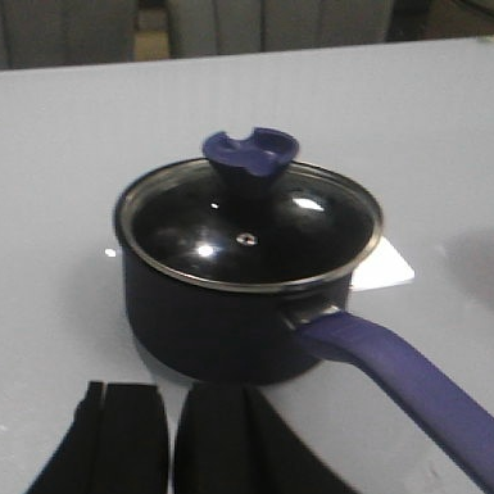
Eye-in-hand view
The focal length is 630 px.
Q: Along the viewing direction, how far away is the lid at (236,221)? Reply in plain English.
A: The estimated depth of the lid at (236,221) from the camera is 39.2 centimeters.
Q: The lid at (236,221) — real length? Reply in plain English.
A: End to end, the lid at (236,221) spans about 17.7 centimeters.
